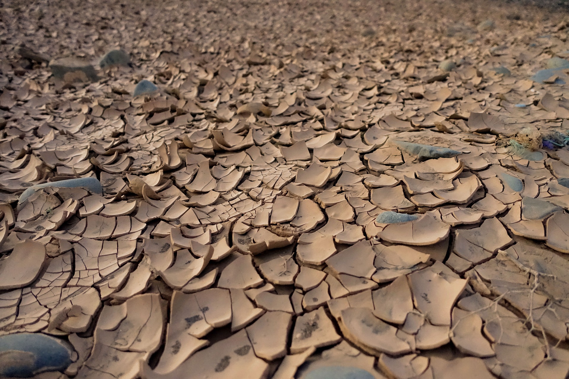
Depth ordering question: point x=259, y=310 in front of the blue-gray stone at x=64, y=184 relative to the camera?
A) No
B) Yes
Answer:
B) Yes
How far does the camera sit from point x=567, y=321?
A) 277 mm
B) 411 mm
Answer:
B) 411 mm
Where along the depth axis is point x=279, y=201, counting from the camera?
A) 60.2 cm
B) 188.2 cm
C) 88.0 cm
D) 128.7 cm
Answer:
A) 60.2 cm
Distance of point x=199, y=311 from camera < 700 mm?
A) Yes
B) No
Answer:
A) Yes
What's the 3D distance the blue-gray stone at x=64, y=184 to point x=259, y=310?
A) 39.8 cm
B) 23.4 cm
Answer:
A) 39.8 cm
